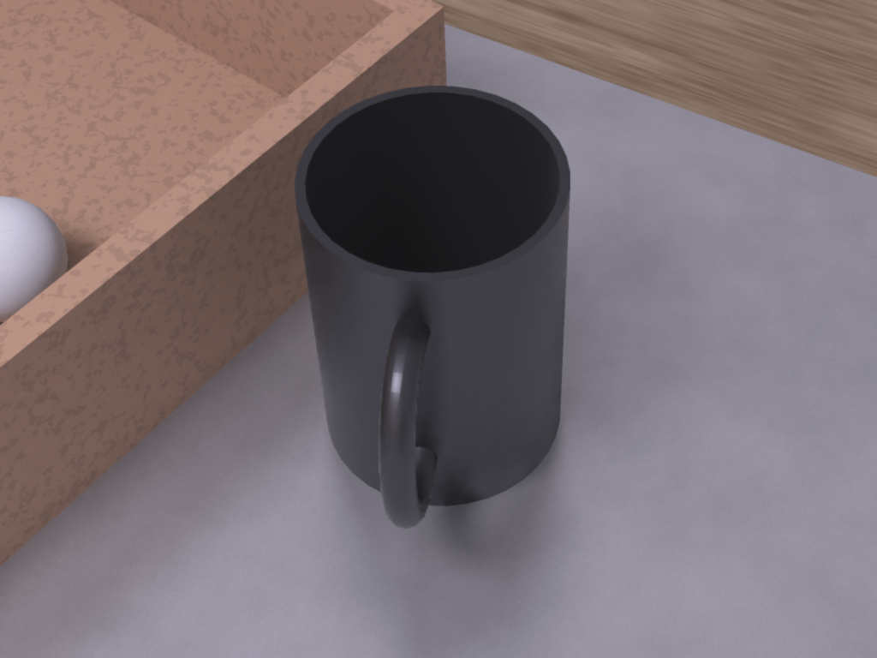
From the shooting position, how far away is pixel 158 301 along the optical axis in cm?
49.5

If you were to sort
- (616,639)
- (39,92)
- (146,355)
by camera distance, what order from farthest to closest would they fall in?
(39,92) → (146,355) → (616,639)

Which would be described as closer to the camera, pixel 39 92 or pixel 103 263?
pixel 103 263

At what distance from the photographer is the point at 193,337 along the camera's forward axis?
0.521m

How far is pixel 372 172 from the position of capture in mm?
488

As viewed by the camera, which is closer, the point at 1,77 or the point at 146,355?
the point at 146,355

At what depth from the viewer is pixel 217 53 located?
25.14 inches

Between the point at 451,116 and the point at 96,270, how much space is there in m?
0.115

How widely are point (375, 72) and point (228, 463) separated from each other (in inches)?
5.42

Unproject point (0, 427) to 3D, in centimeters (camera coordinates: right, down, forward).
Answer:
(-12.7, 2.8, 46.3)

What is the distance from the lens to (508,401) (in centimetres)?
47.3

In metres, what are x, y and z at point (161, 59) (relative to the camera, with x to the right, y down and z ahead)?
(-0.111, -0.108, 0.643)

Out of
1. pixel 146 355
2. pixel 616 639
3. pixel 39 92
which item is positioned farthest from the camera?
pixel 39 92

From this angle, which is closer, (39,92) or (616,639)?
(616,639)

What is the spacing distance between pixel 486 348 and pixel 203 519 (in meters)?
0.117

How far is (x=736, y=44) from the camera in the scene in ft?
3.203

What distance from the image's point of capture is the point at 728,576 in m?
0.485

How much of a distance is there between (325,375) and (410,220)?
0.193 feet

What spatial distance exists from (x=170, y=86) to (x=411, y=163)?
17.6cm

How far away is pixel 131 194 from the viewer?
0.595 metres

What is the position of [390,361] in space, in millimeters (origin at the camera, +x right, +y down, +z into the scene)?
(-13, 9, 426)

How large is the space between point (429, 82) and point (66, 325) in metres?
0.167

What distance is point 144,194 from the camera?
594 millimetres
